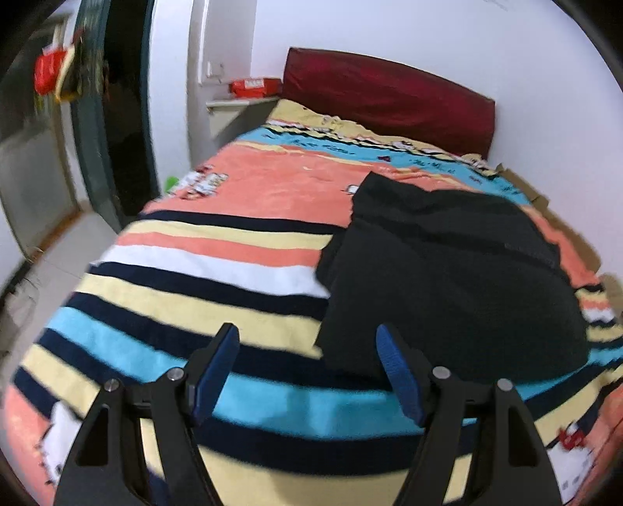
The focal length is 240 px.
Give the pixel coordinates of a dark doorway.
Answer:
(120, 128)

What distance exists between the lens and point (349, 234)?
10.58 inches

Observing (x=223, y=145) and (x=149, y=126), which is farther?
(x=223, y=145)

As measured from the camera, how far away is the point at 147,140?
92.5 cm

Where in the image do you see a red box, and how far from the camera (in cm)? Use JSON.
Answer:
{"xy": [255, 88], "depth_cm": 108.9}

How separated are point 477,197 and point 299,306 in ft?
1.01

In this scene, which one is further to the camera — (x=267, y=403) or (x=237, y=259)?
(x=237, y=259)

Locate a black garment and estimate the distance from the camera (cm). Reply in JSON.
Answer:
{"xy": [447, 280], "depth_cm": 20.1}

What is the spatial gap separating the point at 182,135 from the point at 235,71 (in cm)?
60.0

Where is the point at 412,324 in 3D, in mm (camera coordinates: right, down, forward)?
(88, 52, 182)

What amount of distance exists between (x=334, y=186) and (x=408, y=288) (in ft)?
1.39

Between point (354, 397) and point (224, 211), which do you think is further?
point (224, 211)

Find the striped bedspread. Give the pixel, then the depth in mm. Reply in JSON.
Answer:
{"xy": [202, 273], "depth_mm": 305}

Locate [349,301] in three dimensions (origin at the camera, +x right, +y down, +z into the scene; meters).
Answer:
(0.036, 0.035, 0.205)

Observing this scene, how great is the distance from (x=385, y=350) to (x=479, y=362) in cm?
13.7

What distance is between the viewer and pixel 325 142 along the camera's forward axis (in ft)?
3.24

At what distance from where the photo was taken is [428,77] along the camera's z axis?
101.8cm

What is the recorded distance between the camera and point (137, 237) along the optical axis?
0.36 m

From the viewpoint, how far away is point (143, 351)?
0.680 ft

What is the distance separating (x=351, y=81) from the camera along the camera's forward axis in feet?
3.65

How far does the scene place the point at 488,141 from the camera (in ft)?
3.81
